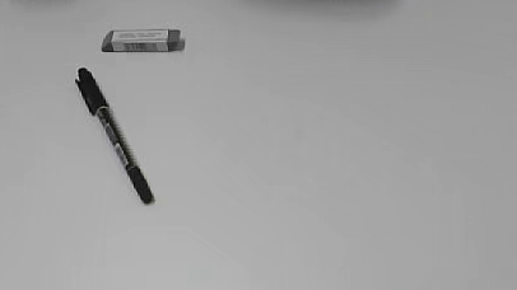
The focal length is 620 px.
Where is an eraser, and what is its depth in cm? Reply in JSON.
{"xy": [143, 38], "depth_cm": 49.3}
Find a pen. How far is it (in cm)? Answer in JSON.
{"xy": [115, 136], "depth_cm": 43.9}
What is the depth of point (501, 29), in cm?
49.1
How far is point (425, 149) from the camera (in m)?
0.429
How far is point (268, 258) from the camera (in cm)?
38.6
